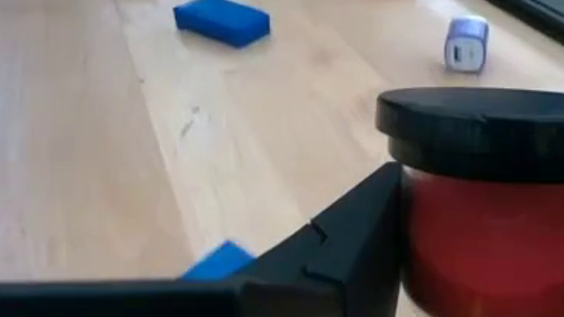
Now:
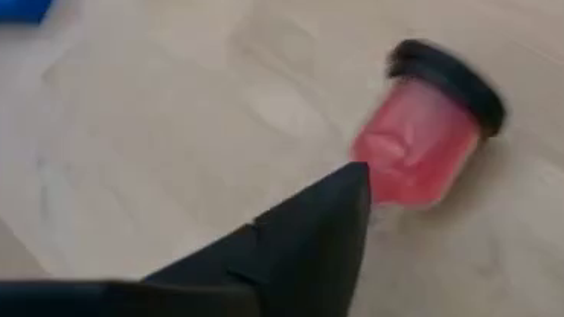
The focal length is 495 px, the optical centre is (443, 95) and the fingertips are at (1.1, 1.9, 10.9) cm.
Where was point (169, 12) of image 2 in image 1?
[324, 73]
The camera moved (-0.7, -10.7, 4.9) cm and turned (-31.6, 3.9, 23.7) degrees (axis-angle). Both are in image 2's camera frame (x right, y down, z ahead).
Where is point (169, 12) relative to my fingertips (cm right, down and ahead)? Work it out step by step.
In image 1: (324, 73)
Lens distortion: small
Without the rotation = (324, 73) rotated by (31.6, -3.9, -23.7) degrees = (202, -160)
Parallax in y = -160 − 12 = -172 px
Pixels from centre = -160 − 95 = -255 px
Depth = (focal length × move down − pixels from centre × move ahead) ÷ parallax = (495 × (-10.7) − (-255) × 4.9) ÷ (-172) = (-5296.5 − (-1249.5)) ÷ (-172) = -4047 ÷ (-172) = 23.5 cm
Right of the camera = (x − centre x) × depth ÷ focal length = (169 − 443) × 23.5 ÷ 495 = -13.0 cm
Down from the camera = (y − centre y) × depth ÷ focal length = (12 − 95) × 23.5 ÷ 495 = -3.9 cm
Offset = (right, down, depth) − fingertips = (-13.0, -3.9, 23.5) − (1.1, 1.9, 10.9) = (-14.1, -5.8, 12.6) cm
Between the fingers? no
